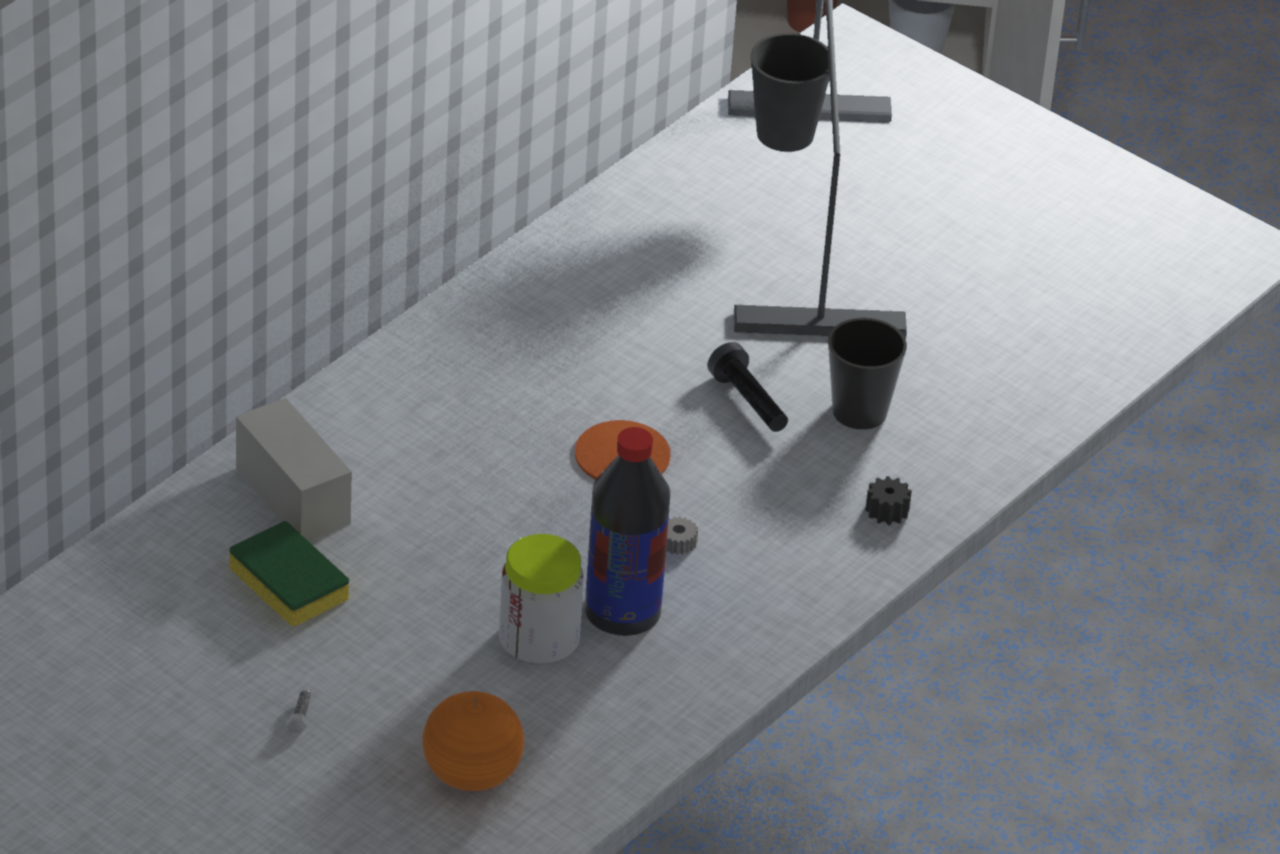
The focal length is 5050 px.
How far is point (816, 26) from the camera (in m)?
4.864
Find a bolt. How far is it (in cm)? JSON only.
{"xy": [299, 714], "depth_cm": 423.8}
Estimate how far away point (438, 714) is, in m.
4.172
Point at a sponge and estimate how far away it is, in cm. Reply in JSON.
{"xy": [289, 573], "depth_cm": 435.4}
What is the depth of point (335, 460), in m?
4.414
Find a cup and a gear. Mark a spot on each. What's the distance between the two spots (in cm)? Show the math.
Cup: pixel (864, 370), depth: about 451.9 cm
Gear: pixel (681, 535), depth: about 443.4 cm
Gap across the image: about 22.0 cm
Depth gap = 451.9 - 443.4 = 8.5 cm
Distance = sqrt(gap across the image^2 + depth gap^2) = sqrt(22.0^2 + 8.5^2) = 23.6 cm
